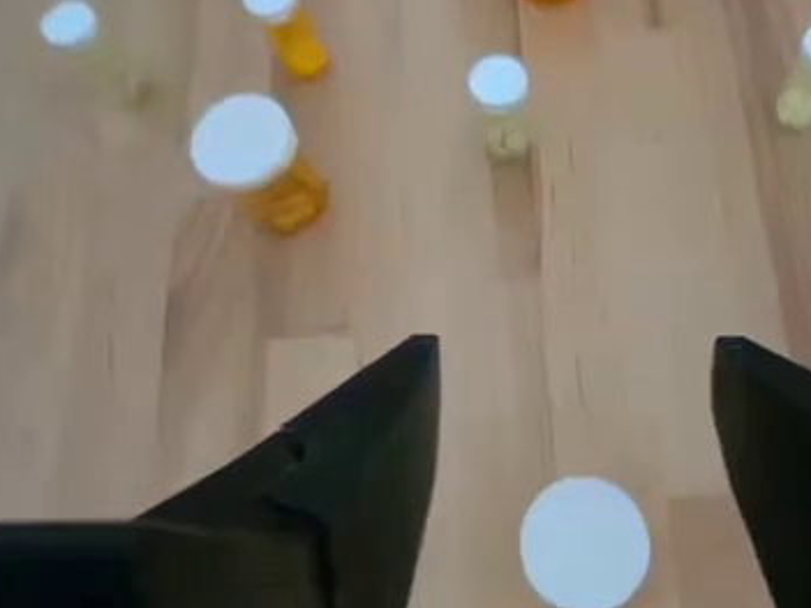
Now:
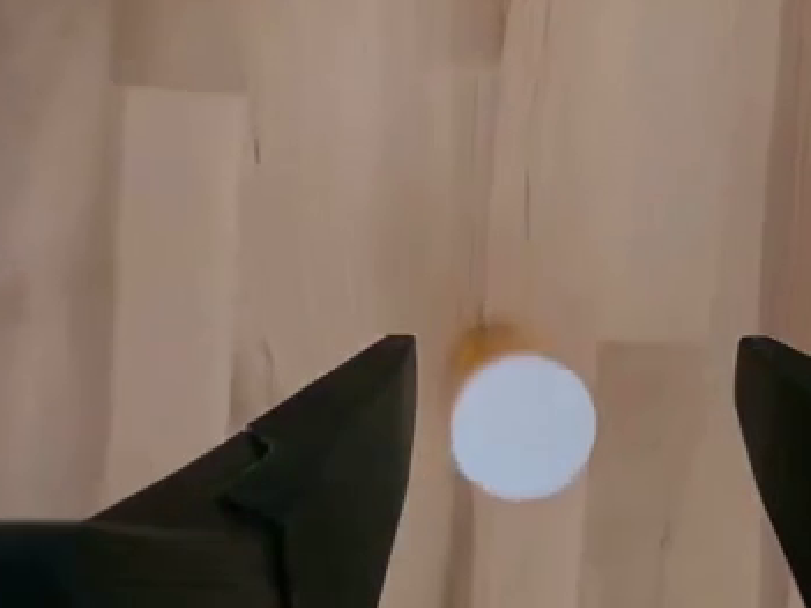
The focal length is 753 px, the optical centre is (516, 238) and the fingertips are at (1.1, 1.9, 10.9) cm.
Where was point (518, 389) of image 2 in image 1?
[577, 511]
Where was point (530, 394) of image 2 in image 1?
[588, 515]
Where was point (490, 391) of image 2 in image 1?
[553, 513]
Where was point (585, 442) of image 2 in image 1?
[642, 555]
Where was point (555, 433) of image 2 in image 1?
[613, 551]
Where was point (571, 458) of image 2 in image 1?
[632, 572]
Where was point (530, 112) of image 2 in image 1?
[569, 313]
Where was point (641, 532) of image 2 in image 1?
out of view
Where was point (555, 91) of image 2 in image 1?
[587, 294]
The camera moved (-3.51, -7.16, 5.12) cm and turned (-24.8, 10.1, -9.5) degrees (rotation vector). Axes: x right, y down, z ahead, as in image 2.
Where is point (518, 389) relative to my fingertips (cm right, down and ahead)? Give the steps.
Match in image 1: (577, 511)
Lens distortion: small
Without the rotation = (577, 511) rotated by (24.8, -10.1, 9.5) degrees = (426, 170)
Disparity in y = 170 - 389 = -219 px
Pixels from centre = 170 - 238 = -68 px
Depth = (focal length * move down - pixels from centre * move ahead) / disparity = (753 * (-7.16) - (-68) * 5.12) / (-219) = (-5391.48 - (-348.16)) / (-219) = -5043.32 / (-219) = 23.0 cm
Right of the camera = (x - centre x) * depth / focal length = (518 - 516) * 23.0 / 753 = 0.1 cm
Down from the camera = (y - centre y) * depth / focal length = (389 - 238) * 23.0 / 753 = 4.6 cm
Offset = (right, down, depth) - fingertips = (0.1, 4.6, 23.0) - (1.1, 1.9, 10.9) = (-1.0, 2.7, 12.1) cm
Would closing now pinch that exact spot? no
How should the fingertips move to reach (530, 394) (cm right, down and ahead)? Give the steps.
Match in image 1: (588, 515)
Lens distortion: small
Without the rotation = (588, 515) rotated by (24.8, -10.1, 9.5) degrees = (435, 175)
Disparity in y = 175 - 394 = -219 px
Pixels from centre = 175 - 238 = -63 px
Depth = (focal length * move down - pixels from centre * move ahead) / disparity = (753 * (-7.16) - (-63) * 5.12) / (-219) = (-5391.48 - (-322.56)) / (-219) = -5068.92 / (-219) = 23.1 cm
Right of the camera = (x - centre x) * depth / focal length = (530 - 516) * 23.1 / 753 = 0.4 cm
Down from the camera = (y - centre y) * depth / focal length = (394 - 238) * 23.1 / 753 = 4.8 cm
Offset = (right, down, depth) - fingertips = (0.4, 4.8, 23.1) - (1.1, 1.9, 10.9) = (-0.7, 2.9, 12.2) cm
Would closing now pinch that exact spot? no
